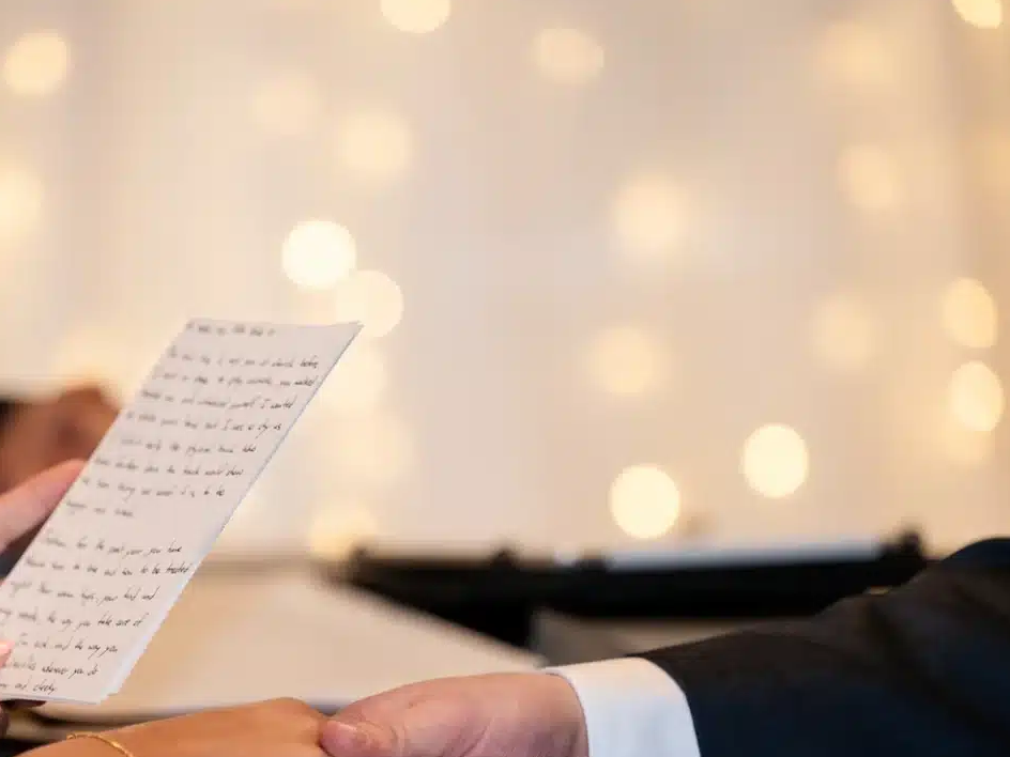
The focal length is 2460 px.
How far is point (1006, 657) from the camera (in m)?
0.88
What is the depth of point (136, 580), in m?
0.83
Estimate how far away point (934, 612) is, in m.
0.90
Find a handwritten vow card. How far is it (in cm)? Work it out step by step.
Location: (150, 509)
Edge pixels: (5, 696), (288, 328)
Span in pixels = sqrt((288 - 5)^2 + (696 - 328)^2) = 464 px
Physical span ≈ 16.1 cm
Depth = focal length * physical span / span in pixels = 2460 * 16.1 / 464 = 85.4 cm
